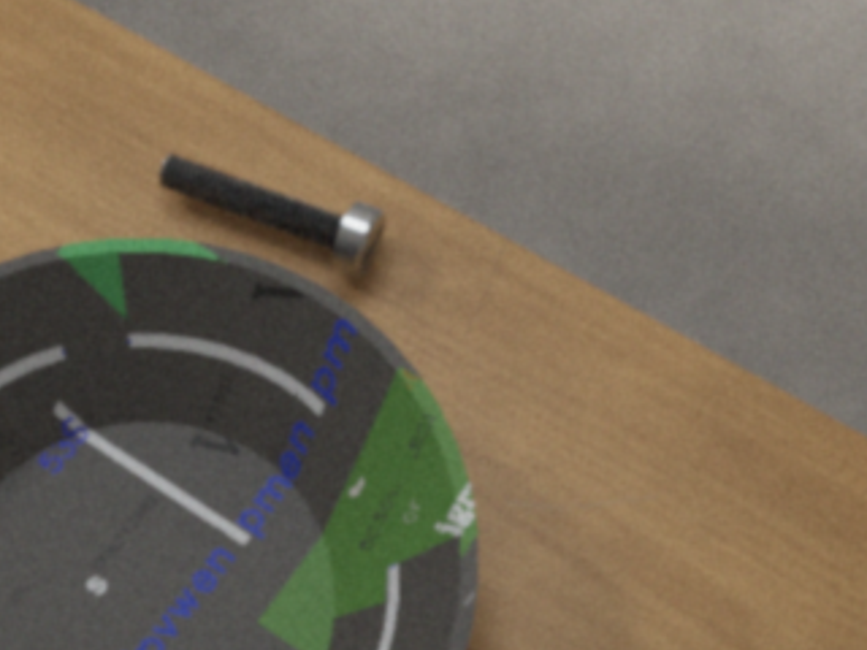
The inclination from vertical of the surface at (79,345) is 40°.
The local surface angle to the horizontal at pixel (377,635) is 50°.
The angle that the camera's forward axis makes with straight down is 29°.
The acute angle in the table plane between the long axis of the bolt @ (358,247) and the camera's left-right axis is 23°.
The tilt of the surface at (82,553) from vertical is 90°.
